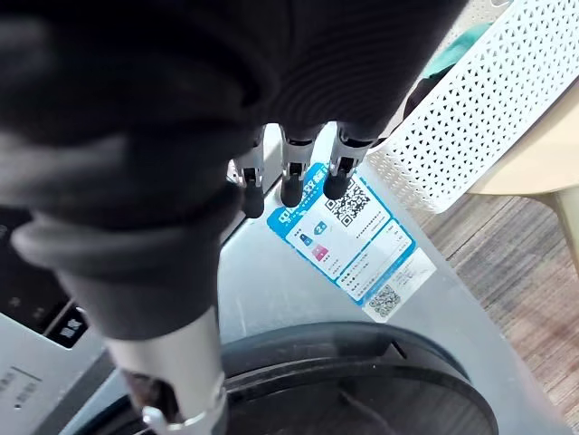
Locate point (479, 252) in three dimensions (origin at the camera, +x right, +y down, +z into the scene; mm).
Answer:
(510, 64, 701)

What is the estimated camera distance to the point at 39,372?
13.0cm

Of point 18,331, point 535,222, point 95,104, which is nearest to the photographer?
point 95,104

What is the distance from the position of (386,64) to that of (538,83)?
35.9 cm

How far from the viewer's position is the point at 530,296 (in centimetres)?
58.6

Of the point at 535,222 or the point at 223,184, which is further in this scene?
the point at 535,222

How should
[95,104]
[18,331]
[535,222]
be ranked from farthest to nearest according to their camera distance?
[535,222]
[18,331]
[95,104]

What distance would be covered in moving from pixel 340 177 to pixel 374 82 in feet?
0.268

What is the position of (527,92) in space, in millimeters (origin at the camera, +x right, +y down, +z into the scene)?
(262, -143, 284)

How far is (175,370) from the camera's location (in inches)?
2.42

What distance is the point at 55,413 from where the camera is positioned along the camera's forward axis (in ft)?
0.450

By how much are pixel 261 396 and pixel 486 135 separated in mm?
328

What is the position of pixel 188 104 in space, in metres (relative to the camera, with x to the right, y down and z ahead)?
(-0.015, -0.020, 0.044)

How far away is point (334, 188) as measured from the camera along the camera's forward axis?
14.8 centimetres

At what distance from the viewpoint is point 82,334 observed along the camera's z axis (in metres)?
0.130

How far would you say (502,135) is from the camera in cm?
29.4

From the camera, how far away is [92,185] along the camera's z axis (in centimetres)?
4.3

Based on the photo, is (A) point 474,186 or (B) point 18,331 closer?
(B) point 18,331

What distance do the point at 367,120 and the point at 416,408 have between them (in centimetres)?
23.1

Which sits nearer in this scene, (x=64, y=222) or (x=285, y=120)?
(x=64, y=222)

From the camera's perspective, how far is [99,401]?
141 mm

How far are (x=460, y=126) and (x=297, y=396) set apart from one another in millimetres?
291

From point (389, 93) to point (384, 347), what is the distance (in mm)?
184
